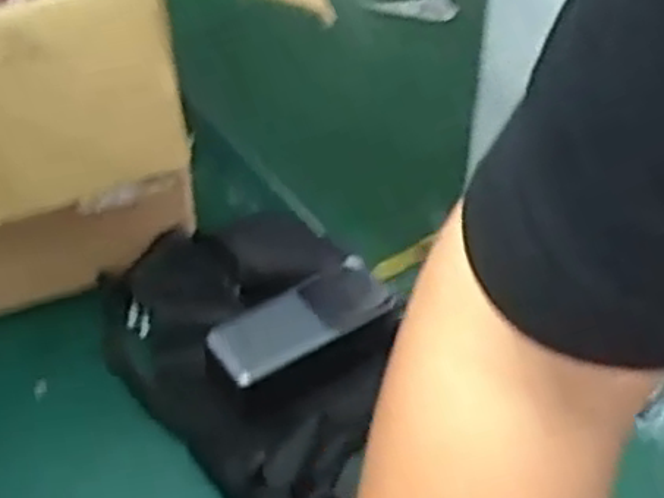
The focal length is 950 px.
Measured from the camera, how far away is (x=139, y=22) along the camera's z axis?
0.562 meters

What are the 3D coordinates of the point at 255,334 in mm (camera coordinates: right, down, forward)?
(-52, 58, 637)

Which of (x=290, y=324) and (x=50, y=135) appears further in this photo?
(x=290, y=324)

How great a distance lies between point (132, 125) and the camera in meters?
0.588

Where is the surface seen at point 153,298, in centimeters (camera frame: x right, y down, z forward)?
(-13.6, 3.7, 71.4)

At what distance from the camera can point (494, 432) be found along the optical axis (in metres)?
0.294

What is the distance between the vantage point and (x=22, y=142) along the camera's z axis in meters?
0.569

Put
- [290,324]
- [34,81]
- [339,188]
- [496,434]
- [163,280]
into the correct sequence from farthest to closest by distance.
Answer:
[339,188] → [163,280] → [290,324] → [34,81] → [496,434]

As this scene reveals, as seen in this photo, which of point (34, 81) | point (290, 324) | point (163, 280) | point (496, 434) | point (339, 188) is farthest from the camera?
point (339, 188)

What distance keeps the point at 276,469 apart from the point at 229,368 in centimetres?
7.8

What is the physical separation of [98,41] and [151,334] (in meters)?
0.227

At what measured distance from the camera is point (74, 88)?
1.847 feet

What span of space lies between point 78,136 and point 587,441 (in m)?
0.391

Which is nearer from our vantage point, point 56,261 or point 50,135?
point 50,135

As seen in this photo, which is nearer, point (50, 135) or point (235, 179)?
point (50, 135)

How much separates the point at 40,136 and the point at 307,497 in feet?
0.920

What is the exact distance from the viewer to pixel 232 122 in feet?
6.595

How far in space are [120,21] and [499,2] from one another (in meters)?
1.031

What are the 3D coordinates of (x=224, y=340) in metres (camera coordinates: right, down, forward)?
(-0.072, 0.061, 0.628)

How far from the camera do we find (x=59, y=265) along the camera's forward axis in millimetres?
687

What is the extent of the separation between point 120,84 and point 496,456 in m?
0.369

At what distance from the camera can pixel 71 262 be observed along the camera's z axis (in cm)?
68.9

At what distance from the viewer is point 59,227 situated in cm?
66.3
